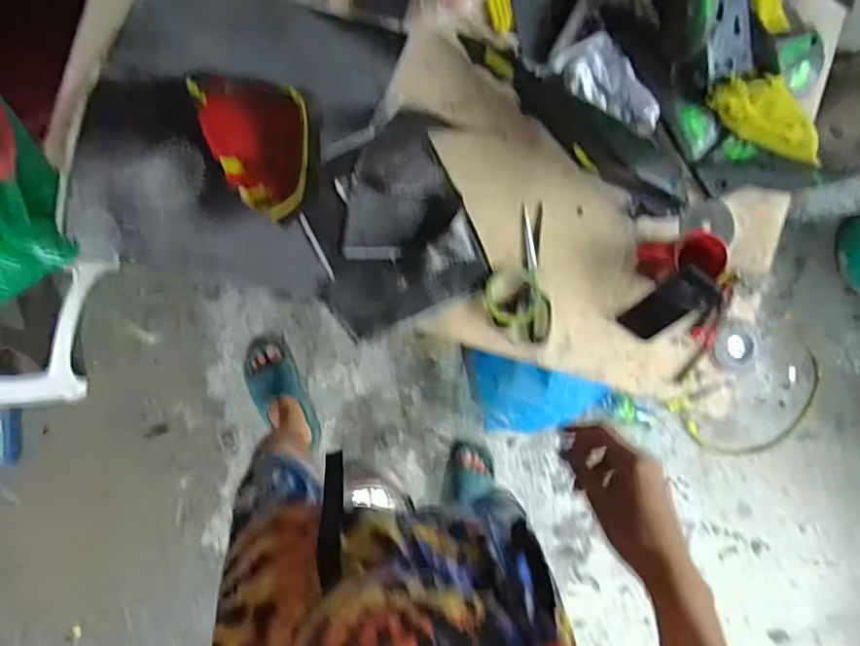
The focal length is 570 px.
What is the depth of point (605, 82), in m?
0.941
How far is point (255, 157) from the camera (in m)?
0.843
